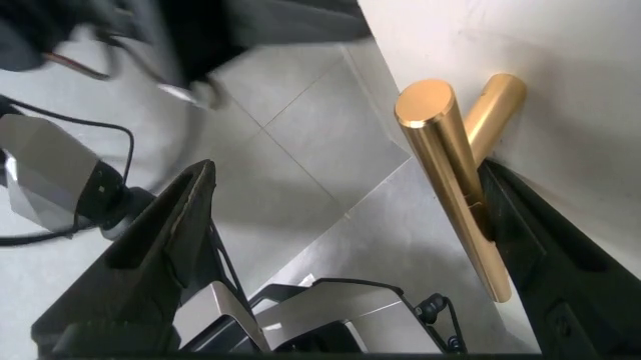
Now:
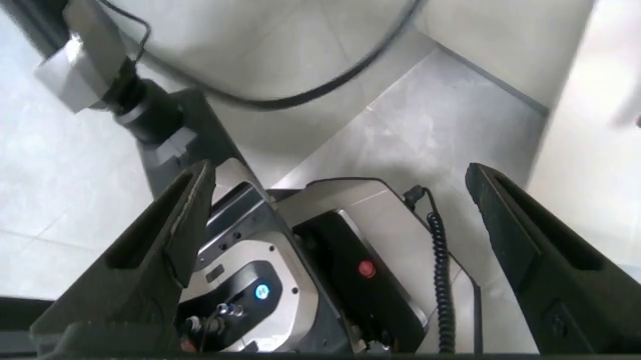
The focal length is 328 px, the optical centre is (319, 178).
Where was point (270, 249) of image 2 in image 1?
out of view
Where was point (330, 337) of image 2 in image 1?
out of view
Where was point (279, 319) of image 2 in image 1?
out of view
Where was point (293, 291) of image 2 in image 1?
out of view
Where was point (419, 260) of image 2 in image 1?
out of view
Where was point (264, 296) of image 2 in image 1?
out of view
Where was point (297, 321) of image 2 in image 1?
out of view
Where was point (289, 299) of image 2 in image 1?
out of view
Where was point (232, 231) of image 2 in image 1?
out of view
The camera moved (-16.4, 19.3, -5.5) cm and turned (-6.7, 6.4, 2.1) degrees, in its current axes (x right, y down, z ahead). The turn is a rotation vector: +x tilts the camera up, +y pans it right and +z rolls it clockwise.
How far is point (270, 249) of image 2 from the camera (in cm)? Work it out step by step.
Match in image 1: out of view, so can't triangulate
Depth by eye ≈ 43.7 cm
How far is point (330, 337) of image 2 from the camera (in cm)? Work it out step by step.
Match in image 1: out of view, so can't triangulate
Depth by eye ≈ 39.3 cm
